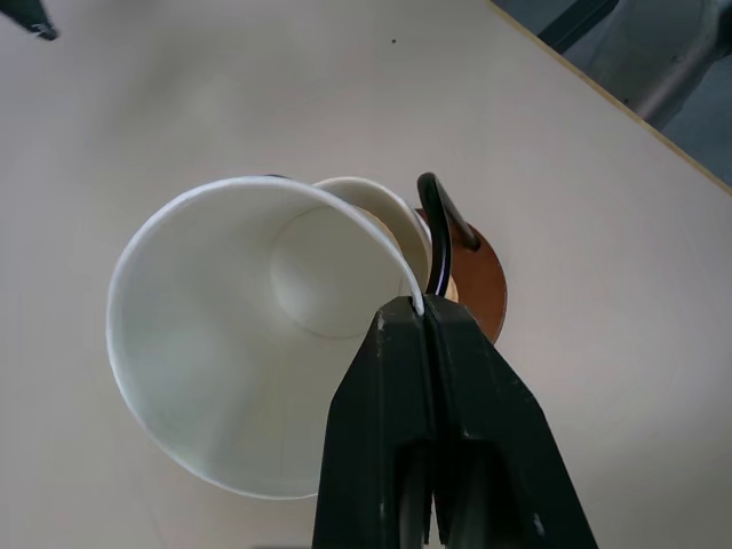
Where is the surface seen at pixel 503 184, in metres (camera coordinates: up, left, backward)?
(0.054, -0.082, -0.267)

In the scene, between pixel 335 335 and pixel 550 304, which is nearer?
pixel 335 335

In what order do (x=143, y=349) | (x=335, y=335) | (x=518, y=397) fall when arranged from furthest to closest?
(x=335, y=335) > (x=143, y=349) > (x=518, y=397)

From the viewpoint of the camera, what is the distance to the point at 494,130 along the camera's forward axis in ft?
0.902

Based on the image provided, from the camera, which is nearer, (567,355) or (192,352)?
(192,352)

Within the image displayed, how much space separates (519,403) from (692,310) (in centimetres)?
21.5

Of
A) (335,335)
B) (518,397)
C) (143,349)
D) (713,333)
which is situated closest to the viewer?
(518,397)

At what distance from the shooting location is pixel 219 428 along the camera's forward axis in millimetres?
116

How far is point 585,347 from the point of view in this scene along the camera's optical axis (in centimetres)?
24.0

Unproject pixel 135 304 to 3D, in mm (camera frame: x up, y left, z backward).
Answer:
(-7, 54, -106)

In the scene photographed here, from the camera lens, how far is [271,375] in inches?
5.82

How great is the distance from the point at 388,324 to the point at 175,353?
0.230 feet

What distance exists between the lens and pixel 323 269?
0.163 m

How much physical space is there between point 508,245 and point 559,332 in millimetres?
56

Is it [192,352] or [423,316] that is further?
[192,352]

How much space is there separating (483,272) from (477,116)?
101mm

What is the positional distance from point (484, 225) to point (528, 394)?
8.35 inches

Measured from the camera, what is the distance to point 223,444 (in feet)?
0.367

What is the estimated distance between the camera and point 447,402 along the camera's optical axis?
63 millimetres

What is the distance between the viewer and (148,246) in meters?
0.100

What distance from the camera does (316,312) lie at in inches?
6.65

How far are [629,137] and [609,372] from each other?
13.0cm

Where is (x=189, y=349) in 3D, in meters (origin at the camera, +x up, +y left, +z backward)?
(-0.020, 0.049, -0.125)
